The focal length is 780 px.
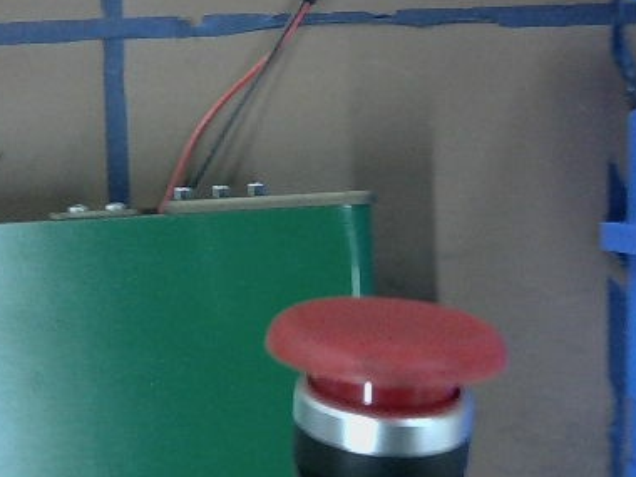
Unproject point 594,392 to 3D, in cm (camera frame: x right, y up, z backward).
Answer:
(13.6, -7.6, -38.3)

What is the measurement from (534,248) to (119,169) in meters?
0.202

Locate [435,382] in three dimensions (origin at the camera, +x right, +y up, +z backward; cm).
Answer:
(1.9, -2.4, -12.7)

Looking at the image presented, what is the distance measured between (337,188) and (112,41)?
125 mm

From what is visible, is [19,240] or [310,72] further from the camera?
[310,72]

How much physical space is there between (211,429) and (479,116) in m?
0.191

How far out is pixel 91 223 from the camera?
0.299m

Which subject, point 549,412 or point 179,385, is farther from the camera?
point 549,412

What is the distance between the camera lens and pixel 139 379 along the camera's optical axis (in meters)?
0.304

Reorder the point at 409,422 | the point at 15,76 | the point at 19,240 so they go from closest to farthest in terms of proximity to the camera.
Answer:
the point at 409,422, the point at 19,240, the point at 15,76

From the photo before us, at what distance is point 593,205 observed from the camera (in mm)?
378

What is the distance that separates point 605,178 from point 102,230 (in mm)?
236

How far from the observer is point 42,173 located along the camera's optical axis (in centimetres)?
36.6

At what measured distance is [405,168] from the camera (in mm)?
373

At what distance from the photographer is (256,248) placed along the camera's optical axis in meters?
0.302

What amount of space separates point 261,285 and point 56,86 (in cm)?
14.7

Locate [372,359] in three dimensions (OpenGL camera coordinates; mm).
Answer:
(9, -20, -127)

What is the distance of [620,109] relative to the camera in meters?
0.376

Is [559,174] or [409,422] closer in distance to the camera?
[409,422]

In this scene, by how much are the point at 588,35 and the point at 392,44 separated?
9.3cm

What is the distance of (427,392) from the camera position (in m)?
0.129

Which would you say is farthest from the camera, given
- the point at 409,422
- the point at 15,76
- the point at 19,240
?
the point at 15,76

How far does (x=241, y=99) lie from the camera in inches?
14.48
